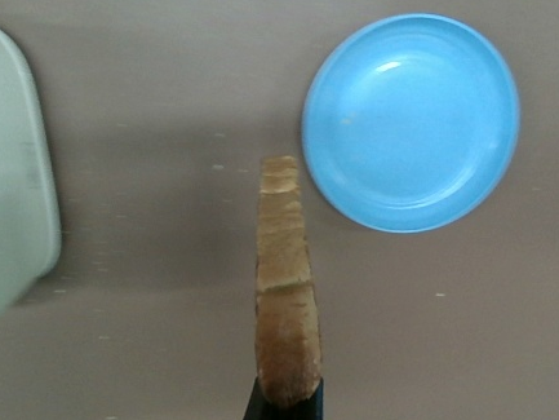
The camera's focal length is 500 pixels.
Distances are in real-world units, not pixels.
How far is the spot at pixel <182, 88> from the spot at pixel <58, 168>? No need to be exact. Answer: 5 inches
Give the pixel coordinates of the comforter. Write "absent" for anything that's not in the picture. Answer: absent
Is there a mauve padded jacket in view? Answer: No
Give a pixel on a slice, and its distance along the optical axis in inches. Write "absent" for anything that's not in the picture. Answer: <287, 305>, 5 inches
